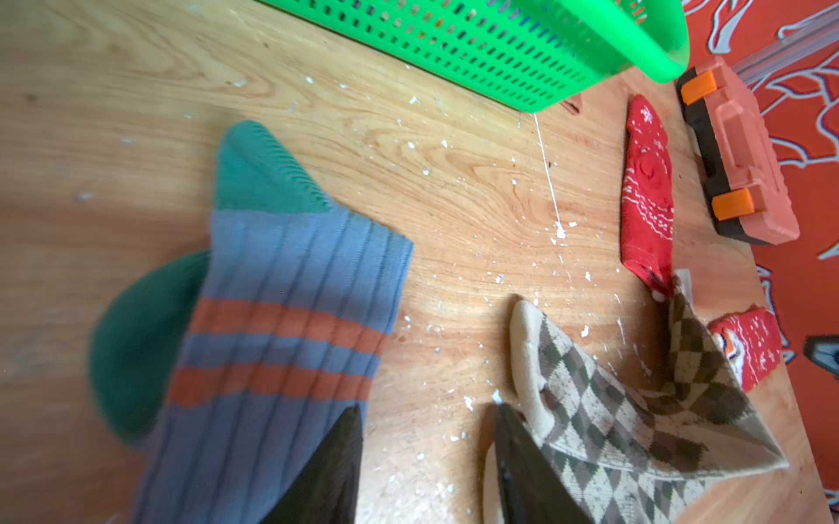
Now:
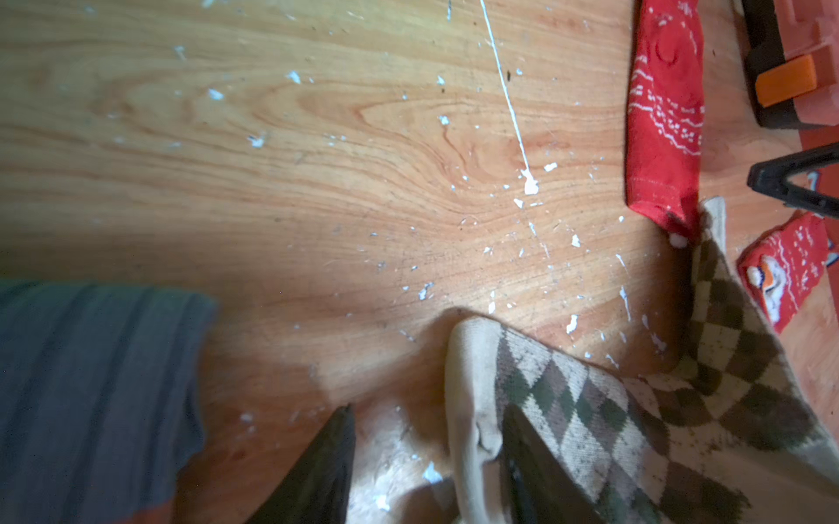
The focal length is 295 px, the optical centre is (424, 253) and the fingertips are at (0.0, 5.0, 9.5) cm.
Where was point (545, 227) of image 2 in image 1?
[568, 261]
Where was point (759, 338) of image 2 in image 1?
[713, 354]
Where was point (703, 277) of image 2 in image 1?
[676, 319]
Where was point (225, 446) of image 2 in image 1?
[396, 331]
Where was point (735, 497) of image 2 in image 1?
[699, 446]
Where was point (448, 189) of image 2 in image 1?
[514, 222]
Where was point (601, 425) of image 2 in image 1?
[607, 398]
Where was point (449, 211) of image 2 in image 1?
[514, 235]
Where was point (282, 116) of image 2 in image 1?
[437, 162]
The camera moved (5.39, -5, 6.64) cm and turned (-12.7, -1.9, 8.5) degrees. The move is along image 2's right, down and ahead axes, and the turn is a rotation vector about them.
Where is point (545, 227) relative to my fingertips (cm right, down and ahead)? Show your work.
In image 1: (568, 261)
Lens distortion: small
Corrected for the turn = (568, 261) rotated by (12.7, 1.9, -8.5) degrees = (579, 171)
Shift in y = 171 - 227 = -56 px
Pixels from centre = 171 - 253 = -82 px
Depth = (focal length × move down - pixels from centre × move ahead) / shift = (295 × (-5) - (-82) × 6.64) / (-56) = (-1475 - (-544.48)) / (-56) = -930.52 / (-56) = 16.6 cm
Right of the camera = (x - centre x) × depth / focal length = (545 - 424) × 16.6 / 295 = 6.8 cm
Down from the camera = (y - centre y) × depth / focal length = (227 - 253) × 16.6 / 295 = -1.5 cm
Offset = (right, down, depth) - fingertips = (6.8, -1.5, 16.6) - (0.0, 5.0, 9.5) = (6.8, -6.5, 7.1) cm
Between the fingers? no
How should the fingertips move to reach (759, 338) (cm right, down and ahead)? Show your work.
In image 1: (713, 354)
Lens distortion: small
Corrected for the turn = (713, 354) rotated by (12.7, 1.9, -8.5) degrees = (729, 244)
Shift in y = 244 - 338 = -94 px
Pixels from centre = 244 - 253 = -9 px
Depth = (focal length × move down - pixels from centre × move ahead) / shift = (295 × (-5) - (-9) × 6.64) / (-94) = (-1475 - (-59.76)) / (-94) = -1415.24 / (-94) = 15.1 cm
Right of the camera ≈ 17.2 cm
Down from the camera ≈ 4.1 cm
Offset = (right, down, depth) - fingertips = (17.2, 4.1, 15.1) - (0.0, 5.0, 9.5) = (17.2, -0.9, 5.6) cm
Between the fingers? no
